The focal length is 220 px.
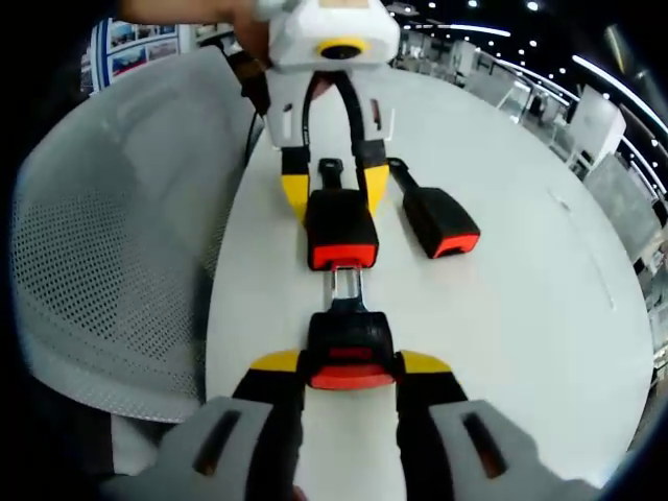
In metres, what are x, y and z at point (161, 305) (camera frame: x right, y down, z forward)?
(-0.132, 0.037, 0.118)

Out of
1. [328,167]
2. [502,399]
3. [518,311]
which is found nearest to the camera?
[502,399]

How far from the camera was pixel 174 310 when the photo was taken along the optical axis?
129mm

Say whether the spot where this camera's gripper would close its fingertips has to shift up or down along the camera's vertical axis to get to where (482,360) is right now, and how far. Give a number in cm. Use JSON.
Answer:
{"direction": "down", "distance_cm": 1.9}

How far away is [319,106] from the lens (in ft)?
1.299

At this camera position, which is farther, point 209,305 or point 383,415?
point 209,305

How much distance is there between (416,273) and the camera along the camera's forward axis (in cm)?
17.1

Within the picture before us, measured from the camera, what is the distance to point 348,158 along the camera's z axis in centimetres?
26.5

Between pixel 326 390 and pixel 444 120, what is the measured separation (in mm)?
584

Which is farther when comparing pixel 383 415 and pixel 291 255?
pixel 291 255

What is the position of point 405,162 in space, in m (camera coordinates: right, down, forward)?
(0.086, -0.125, 0.272)

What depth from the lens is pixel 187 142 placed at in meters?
0.168

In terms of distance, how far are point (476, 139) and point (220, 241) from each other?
0.538 meters

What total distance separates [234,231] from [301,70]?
0.146 meters

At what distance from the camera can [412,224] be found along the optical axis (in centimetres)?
19.4

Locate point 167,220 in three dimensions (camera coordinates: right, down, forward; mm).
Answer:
(-149, -29, 143)

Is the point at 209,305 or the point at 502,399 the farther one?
the point at 209,305

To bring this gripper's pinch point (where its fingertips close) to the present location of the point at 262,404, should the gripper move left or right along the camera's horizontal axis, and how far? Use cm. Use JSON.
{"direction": "left", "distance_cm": 3.1}

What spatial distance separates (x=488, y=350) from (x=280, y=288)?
6.69 inches

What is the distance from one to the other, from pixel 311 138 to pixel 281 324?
270 mm

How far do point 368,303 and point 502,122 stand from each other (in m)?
1.018

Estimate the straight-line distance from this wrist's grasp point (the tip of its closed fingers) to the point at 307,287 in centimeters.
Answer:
5.8

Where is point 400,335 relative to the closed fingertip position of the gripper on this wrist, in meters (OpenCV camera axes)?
(0.036, -0.006, 0.015)

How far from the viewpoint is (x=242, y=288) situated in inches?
6.03

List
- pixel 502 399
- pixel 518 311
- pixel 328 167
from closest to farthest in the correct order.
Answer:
1. pixel 502 399
2. pixel 518 311
3. pixel 328 167

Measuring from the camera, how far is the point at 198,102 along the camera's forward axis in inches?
6.94

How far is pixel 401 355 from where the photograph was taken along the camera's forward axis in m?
0.101
